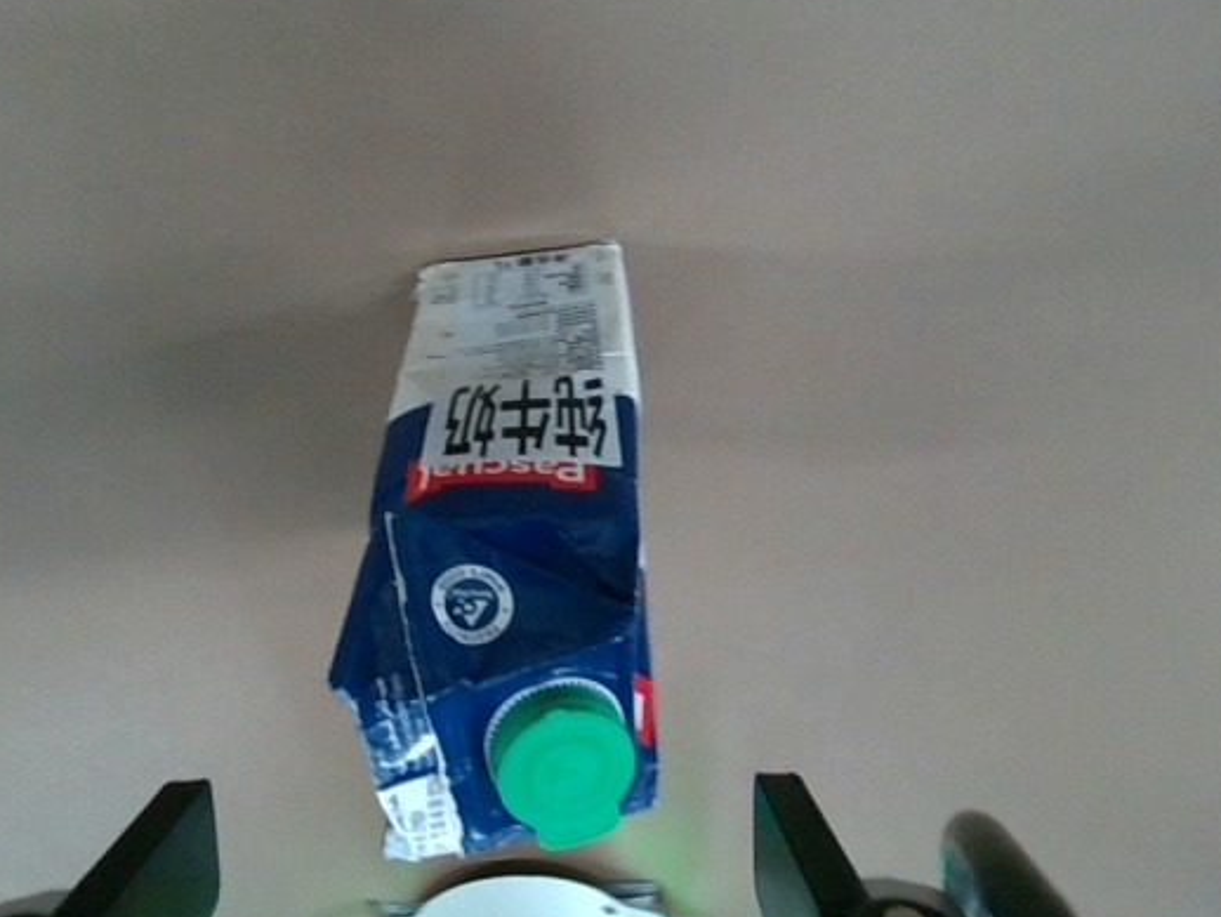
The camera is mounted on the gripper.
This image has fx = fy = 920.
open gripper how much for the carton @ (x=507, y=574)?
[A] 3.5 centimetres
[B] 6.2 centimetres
B
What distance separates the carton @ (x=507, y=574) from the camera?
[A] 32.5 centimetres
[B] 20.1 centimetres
B
